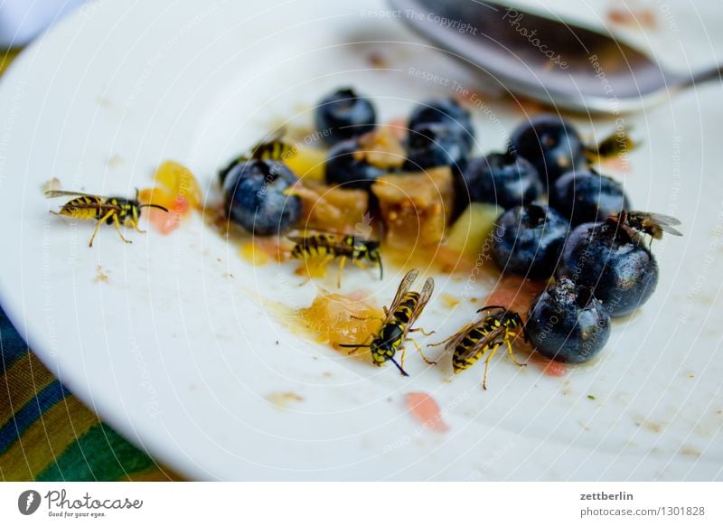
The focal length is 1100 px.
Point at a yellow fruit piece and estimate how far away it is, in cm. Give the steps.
Location: (340, 319)
Edge pixels: (297, 315), (380, 323)
Span in the image = √((380 − 297)² + (323 − 315)²) = 83 px
True span ≈ 1.3 cm
Distance = focal length × true span / span in the image = 1100 × 1.3 / 83 = 17.2 cm
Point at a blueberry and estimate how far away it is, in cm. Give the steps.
Location: (611, 266)
Edge pixels: (570, 233), (649, 297)
Span in the image = √((649 − 570)² + (297 − 233)²) = 102 px
True span ≈ 1.6 cm
Distance = focal length × true span / span in the image = 1100 × 1.6 / 102 = 17.3 cm
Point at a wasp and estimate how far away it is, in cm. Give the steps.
Location: (103, 210)
Edge pixels: (45, 196), (166, 211)
Span in the image = √((166 − 45)² + (211 − 196)²) = 122 px
True span ≈ 1.9 cm
Distance = focal length × true span / span in the image = 1100 × 1.9 / 122 = 17.1 cm
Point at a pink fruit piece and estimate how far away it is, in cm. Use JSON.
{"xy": [426, 411], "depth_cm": 15.8}
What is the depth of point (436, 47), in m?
0.227
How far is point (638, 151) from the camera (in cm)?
21.2
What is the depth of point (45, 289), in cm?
15.8
